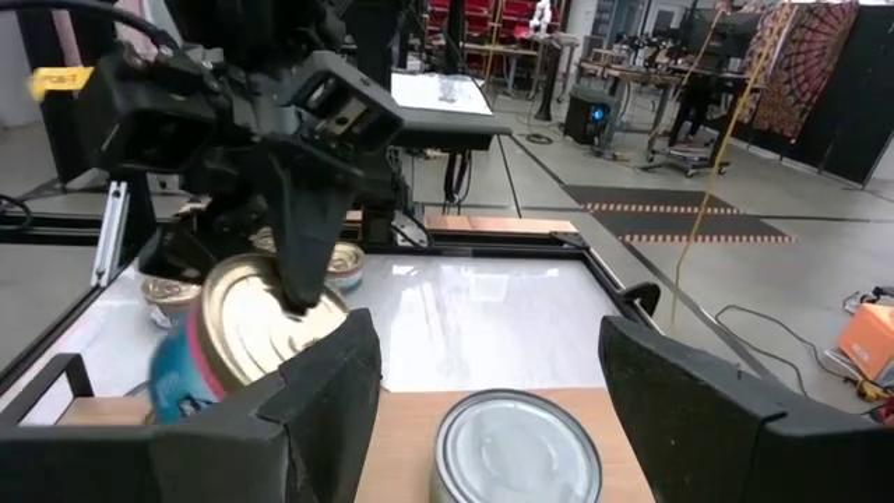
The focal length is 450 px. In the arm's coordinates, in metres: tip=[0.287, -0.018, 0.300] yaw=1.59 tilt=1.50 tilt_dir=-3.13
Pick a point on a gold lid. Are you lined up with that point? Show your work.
Gold lid: at (253, 329)
Where the gripper would land, going straight down: below the image
Gap right in the image ≈ -0.086 m
Gap up in the image ≈ 0.063 m
Image right, in the arm's axes = (cos(yaw), sin(yaw)) = (cos(1.59), sin(1.59)) = (-0.019, 1.000)
Image up, in the arm's axes = (-sin(yaw), cos(yaw)) = (-1.000, -0.019)
Move = gap right × image right + gap up × image up = -0.086 × (-0.019, 1.000) + 0.063 × (-1.000, -0.019) = (-0.061, -0.087) m
Target = tip + move = (0.287, -0.018) + (-0.061, -0.087) = (0.226, -0.105) m
Distance to move = √((-0.061)² + (-0.087)²) = 0.106 m
Lined up (within 0.02 m)? 0.106 ≥ 0.02, so no
